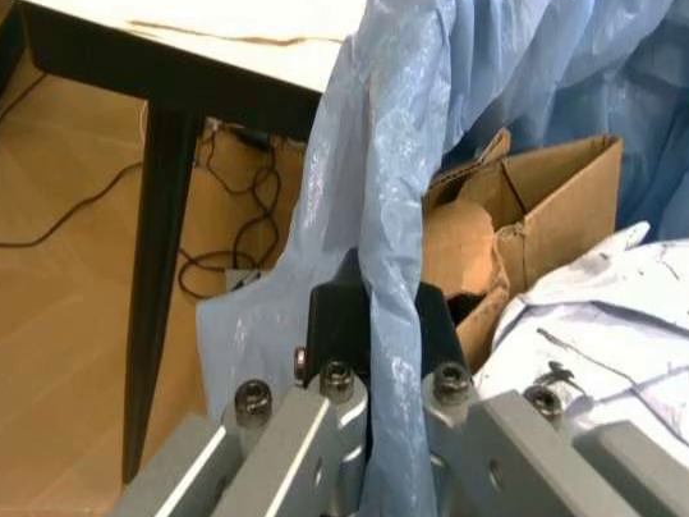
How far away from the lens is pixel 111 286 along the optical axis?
39.24 inches

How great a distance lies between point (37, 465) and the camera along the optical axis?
0.770 m

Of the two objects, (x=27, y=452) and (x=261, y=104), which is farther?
(x=27, y=452)

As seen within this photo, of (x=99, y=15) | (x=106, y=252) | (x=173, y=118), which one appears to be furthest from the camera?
(x=106, y=252)

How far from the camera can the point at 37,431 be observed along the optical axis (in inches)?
31.31

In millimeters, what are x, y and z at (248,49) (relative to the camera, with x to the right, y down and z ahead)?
(-63, -104, 277)

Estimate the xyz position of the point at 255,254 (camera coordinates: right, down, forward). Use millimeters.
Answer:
(-254, -8, 1186)

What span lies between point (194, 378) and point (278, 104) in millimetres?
760

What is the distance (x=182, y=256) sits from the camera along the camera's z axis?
110.0cm

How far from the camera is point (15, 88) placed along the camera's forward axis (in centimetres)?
120.5

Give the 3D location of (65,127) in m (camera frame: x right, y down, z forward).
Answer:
(-0.810, -0.286, 1.193)

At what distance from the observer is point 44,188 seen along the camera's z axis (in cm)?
107.1

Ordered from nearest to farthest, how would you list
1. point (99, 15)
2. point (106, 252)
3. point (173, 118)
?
point (99, 15)
point (173, 118)
point (106, 252)

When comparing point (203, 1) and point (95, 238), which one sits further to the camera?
point (95, 238)

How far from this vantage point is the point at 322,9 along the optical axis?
30.7 centimetres

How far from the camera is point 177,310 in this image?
101.5 cm

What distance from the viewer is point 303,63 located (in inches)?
11.05

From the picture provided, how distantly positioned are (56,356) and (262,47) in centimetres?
86.6

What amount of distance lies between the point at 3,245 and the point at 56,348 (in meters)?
0.260

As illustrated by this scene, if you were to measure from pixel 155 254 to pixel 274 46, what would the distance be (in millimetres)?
259

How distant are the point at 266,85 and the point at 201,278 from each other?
876mm

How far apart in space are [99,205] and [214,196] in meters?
0.306

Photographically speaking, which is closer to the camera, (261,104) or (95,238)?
(261,104)
